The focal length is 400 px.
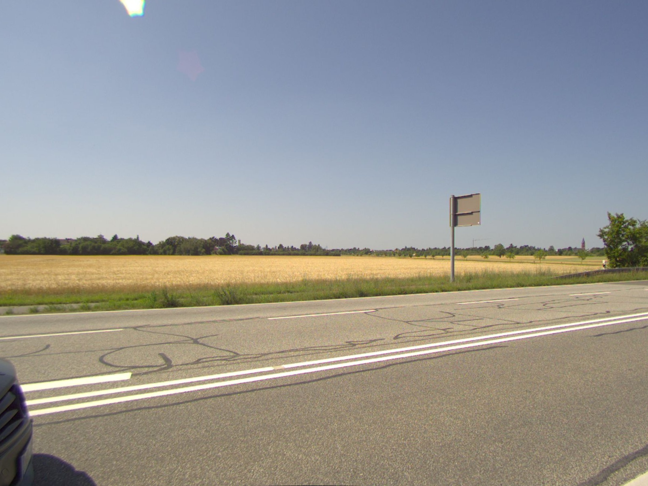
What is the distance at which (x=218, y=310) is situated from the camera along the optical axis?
33.5ft

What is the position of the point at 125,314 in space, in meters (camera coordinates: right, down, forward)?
(-4.73, 1.64, 9.38)

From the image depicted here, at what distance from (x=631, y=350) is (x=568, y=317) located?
2.54m

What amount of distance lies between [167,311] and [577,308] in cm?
1032

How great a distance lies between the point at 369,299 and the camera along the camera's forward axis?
12785mm

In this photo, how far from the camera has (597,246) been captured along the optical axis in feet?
125

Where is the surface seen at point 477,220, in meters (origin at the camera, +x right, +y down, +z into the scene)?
(8.97, -1.27, 23.53)

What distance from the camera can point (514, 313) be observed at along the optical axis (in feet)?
30.8

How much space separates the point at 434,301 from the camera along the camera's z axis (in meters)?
11.7

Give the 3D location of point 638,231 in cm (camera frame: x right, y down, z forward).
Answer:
(3391, -121, 4368)

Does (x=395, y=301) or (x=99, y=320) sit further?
(x=395, y=301)

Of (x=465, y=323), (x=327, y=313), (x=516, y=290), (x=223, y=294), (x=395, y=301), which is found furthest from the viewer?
(x=516, y=290)

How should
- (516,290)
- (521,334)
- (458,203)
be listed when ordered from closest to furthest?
(521,334) → (516,290) → (458,203)

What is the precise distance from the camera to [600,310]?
9.80 m

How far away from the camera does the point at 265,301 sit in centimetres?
1241

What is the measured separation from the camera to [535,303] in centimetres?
1122

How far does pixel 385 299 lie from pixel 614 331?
638 cm

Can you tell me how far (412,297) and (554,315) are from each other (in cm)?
502

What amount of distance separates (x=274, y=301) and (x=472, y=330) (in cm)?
639

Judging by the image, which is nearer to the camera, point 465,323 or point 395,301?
point 465,323

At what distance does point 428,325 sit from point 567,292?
32.5ft

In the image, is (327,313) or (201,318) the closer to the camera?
(201,318)

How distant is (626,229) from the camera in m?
37.3
